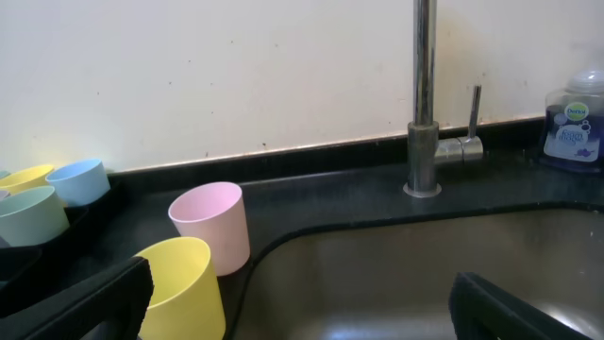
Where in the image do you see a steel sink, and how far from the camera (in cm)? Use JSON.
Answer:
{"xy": [425, 274], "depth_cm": 39.8}

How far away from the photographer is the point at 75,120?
0.497 metres

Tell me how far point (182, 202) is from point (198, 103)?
0.192 meters

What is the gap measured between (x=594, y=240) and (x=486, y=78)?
0.780 feet

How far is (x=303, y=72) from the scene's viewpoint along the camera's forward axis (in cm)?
44.5

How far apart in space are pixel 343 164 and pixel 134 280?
418 mm

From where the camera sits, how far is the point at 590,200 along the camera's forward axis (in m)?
0.344

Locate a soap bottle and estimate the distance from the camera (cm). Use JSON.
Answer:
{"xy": [575, 123], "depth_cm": 37.6}

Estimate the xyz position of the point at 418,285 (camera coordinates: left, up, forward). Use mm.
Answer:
(-156, -148, 406)

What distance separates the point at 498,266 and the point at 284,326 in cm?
27.8

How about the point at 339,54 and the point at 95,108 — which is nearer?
the point at 339,54

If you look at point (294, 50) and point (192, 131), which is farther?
point (192, 131)

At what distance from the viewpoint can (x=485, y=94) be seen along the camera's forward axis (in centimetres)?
44.6

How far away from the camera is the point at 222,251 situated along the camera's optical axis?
12.50 inches

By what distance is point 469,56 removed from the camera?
42.5cm

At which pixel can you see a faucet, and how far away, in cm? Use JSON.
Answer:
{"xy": [424, 104], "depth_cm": 35.6}

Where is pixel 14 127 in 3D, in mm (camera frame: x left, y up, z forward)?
(477, 75, 512)

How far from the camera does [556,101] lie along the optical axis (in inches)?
15.83

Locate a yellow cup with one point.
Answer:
(181, 285)

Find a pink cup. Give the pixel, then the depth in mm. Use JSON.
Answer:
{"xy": [211, 224], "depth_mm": 302}

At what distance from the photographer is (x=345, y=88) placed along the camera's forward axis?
17.80 inches

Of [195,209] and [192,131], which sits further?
[192,131]
